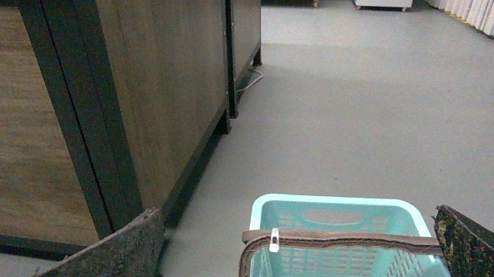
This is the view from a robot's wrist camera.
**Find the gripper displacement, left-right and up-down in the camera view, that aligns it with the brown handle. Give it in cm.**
left: 1.7 centimeters and down: 21.5 centimeters

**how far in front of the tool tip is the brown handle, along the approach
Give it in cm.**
19.9 centimeters

